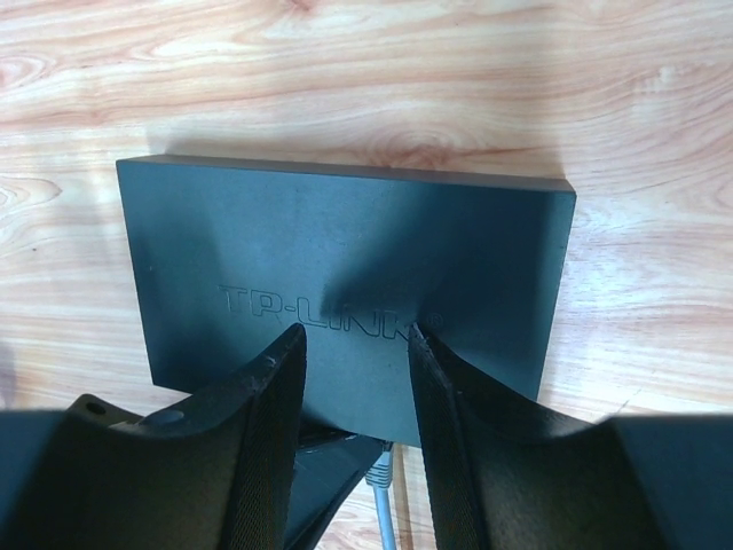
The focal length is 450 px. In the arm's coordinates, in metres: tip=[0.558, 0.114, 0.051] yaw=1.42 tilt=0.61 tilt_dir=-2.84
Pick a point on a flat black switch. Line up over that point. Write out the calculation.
Flat black switch: pixel (345, 253)
Where the gripper would land: (363, 326)
Gap right in the image ≈ -0.006 m
Gap up in the image ≈ 0.026 m
Image right, in the arm's axes = (cos(yaw), sin(yaw)) = (cos(1.42), sin(1.42)) = (0.150, 0.989)
Image up, in the arm's axes = (-sin(yaw), cos(yaw)) = (-0.989, 0.150)
Move = gap right × image right + gap up × image up = -0.006 × (0.150, 0.989) + 0.026 × (-0.989, 0.150) = (-0.027, -0.002) m
New position = tip + move = (0.558, 0.114) + (-0.027, -0.002) = (0.531, 0.112) m
Length of the move = √((-0.027)² + (-0.002)²) = 0.027 m
Already lined up (within 0.02 m)? 0.027 ≥ 0.02, so no
